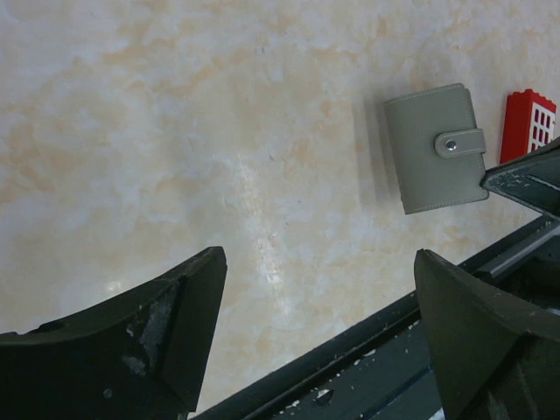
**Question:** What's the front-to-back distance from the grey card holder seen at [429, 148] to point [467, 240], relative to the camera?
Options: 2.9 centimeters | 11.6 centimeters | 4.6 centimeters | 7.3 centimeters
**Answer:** 11.6 centimeters

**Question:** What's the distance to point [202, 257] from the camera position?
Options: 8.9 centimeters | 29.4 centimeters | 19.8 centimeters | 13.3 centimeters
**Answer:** 13.3 centimeters

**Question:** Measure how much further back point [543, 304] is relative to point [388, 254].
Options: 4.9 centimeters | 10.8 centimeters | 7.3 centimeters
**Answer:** 7.3 centimeters

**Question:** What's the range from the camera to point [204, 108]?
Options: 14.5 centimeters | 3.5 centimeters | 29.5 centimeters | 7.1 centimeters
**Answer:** 29.5 centimeters

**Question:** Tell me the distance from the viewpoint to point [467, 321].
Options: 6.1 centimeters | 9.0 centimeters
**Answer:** 9.0 centimeters

